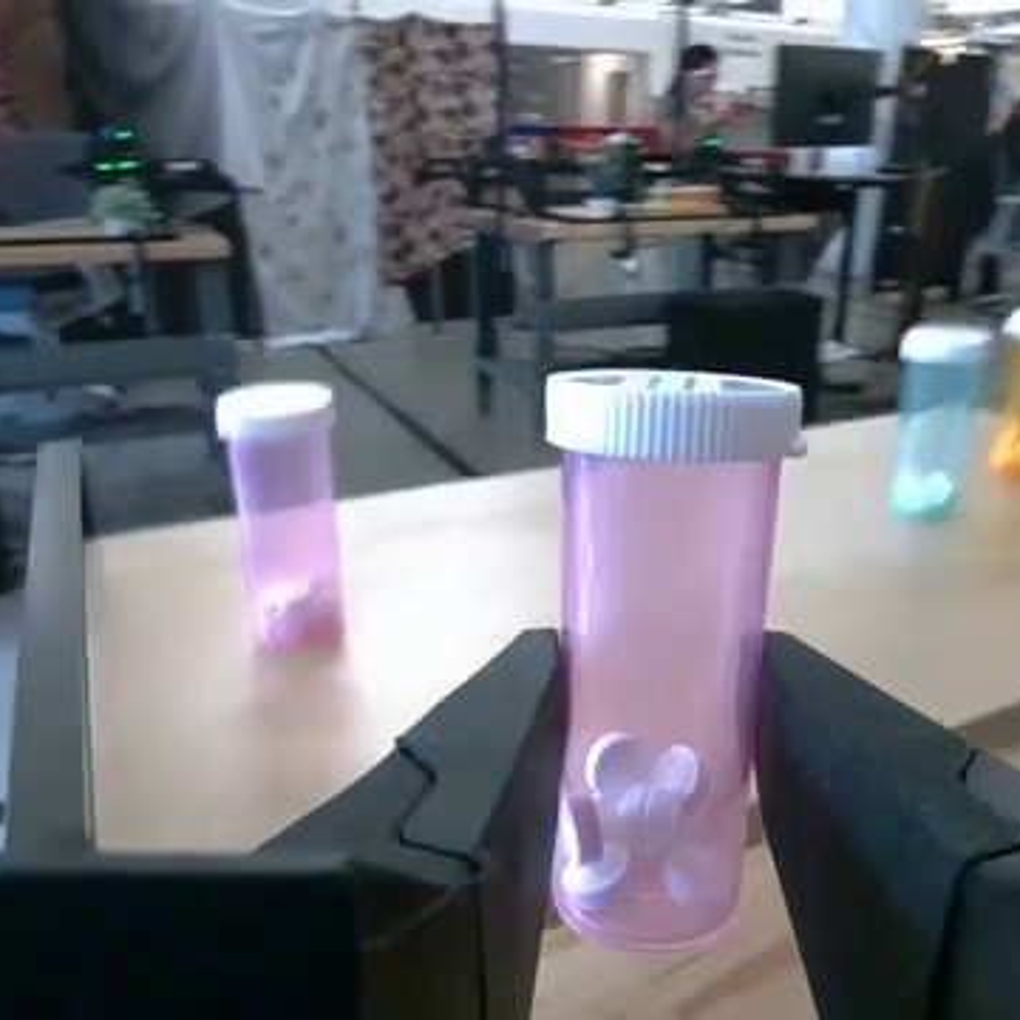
To pass between the upright pink bottle at pixel (664, 653) and the pale green bottle at pixel (942, 420) without going around either, which side of the upright pink bottle at pixel (664, 653) should the fingers skim past, right or left? Format: JSON
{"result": "right"}
Is the horizontal gap from the pale green bottle at pixel (942, 420) to the left edge bigger than half the image width? Format: JSON
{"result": "yes"}
Suppose we store range-from-camera for the pale green bottle at pixel (942, 420) and the upright pink bottle at pixel (664, 653). Which gets the maximum of the two ranges, the pale green bottle at pixel (942, 420) or the upright pink bottle at pixel (664, 653)? Format: JSON
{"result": "the pale green bottle"}
